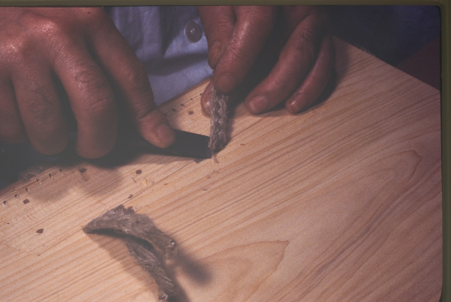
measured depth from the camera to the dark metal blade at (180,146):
0.40 m
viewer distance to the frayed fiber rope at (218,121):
0.41 m
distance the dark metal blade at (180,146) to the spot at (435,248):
0.20 m
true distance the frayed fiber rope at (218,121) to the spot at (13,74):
0.15 m
